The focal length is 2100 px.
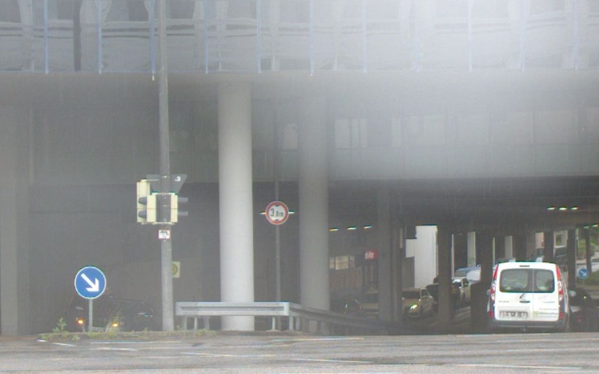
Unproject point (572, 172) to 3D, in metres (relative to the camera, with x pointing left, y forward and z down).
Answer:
(-7.32, 56.74, -0.37)

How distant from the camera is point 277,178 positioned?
5881 centimetres

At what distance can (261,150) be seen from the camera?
50174 millimetres

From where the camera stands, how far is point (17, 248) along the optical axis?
2350 inches

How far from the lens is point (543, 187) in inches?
2649

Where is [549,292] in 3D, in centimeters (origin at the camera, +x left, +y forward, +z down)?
(-551, 4669, 231)

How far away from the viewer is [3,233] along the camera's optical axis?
58.8m

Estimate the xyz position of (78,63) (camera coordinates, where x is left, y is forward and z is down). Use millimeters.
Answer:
(4879, 46198, -2716)

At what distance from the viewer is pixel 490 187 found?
67459 millimetres

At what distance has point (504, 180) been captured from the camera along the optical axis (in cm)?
6708

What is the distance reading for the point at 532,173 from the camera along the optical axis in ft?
187

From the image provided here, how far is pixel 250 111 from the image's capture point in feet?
164

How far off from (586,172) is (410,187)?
11.3 m
